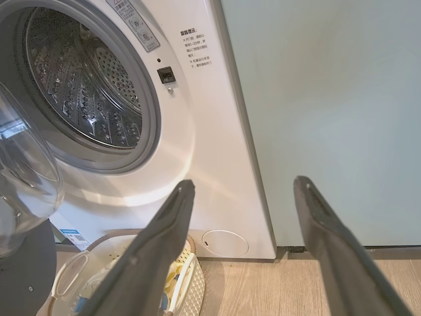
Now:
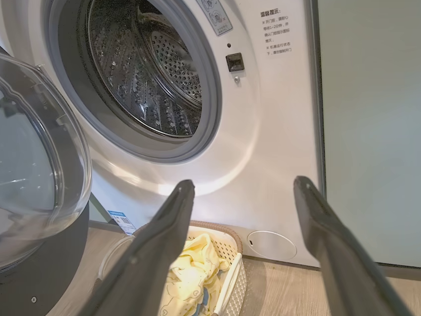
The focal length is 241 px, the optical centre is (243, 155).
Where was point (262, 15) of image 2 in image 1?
[181, 33]
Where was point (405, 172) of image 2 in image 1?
[323, 162]
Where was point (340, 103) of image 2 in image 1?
[259, 106]
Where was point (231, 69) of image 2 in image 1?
[164, 81]
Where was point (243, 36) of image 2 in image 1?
[169, 52]
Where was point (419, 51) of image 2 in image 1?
[313, 60]
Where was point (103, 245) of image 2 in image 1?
[59, 267]
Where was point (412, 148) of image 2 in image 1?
[324, 140]
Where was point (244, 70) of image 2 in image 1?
[176, 82]
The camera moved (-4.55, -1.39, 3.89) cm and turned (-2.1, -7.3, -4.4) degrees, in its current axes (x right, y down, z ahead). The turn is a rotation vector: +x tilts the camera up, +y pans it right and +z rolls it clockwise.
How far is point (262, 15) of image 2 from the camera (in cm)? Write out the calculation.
Match in image 1: (181, 33)
Lens distortion: small
Without the rotation = (181, 33) rotated by (2.1, 7.3, 4.4) degrees = (222, 21)
Shift in x = 222 − 262 = -40 px
Pixels from centre = 222 − 243 = -21 px
Depth = (focal length × move right − pixels from centre × move ahead) ÷ shift = (241 × (-4.55) − (-21) × 3.89) ÷ (-40) = (-1096.55 − (-81.69)) ÷ (-40) = -1014.86 ÷ (-40) = 25.4 cm
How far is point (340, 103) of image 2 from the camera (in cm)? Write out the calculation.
Match in image 1: (259, 106)
Lens distortion: small
Without the rotation = (259, 106) rotated by (2.1, 7.3, 4.4) degrees = (295, 98)
Shift in x = 295 − 340 = -45 px
Pixels from centre = 295 − 243 = 52 px
Depth = (focal length × move right − pixels from centre × move ahead) ÷ shift = (241 × (-4.55) − 52 × 3.89) ÷ (-45) = (-1096.55 − 202.28) ÷ (-45) = -1298.83 ÷ (-45) = 28.9 cm
